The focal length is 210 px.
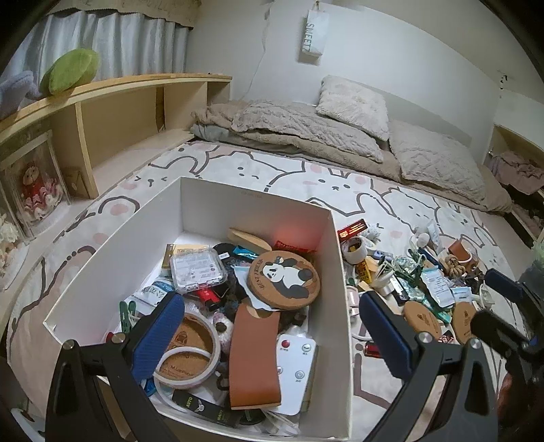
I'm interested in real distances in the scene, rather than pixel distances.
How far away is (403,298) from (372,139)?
83.7 centimetres

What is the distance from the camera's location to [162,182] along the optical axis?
1.702 ft

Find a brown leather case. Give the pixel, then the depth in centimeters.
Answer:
[253,356], 17.0 centimeters

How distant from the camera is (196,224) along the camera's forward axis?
37.5 centimetres

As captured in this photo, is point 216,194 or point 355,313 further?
point 216,194

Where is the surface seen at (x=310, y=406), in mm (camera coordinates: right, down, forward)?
(42, 182, 160)

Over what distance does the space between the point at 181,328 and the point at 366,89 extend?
1.252 meters

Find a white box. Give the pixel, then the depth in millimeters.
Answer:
(336, 306), 202 millimeters

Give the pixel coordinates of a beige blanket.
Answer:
(306, 129)

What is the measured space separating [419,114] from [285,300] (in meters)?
1.416

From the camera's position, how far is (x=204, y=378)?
15.6cm

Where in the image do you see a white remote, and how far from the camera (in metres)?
(295,367), 0.175 metres

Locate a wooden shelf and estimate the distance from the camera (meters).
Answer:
[112, 112], 0.533 meters

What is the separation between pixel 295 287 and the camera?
26.3 cm

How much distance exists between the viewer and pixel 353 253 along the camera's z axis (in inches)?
13.68

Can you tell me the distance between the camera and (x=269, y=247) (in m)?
0.338

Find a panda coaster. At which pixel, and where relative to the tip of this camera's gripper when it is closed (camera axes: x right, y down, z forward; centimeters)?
(284, 278), offset (1.9, 2.5, 14.0)

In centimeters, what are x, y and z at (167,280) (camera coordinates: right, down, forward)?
(-14.4, 6.6, 26.4)

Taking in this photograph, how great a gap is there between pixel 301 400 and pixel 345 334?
0.078m

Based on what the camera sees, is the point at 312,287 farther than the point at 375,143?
No

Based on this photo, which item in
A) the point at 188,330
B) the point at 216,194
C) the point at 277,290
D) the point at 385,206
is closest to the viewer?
the point at 188,330

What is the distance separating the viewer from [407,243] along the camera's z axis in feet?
1.484

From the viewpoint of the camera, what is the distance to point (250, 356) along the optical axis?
17.0 centimetres
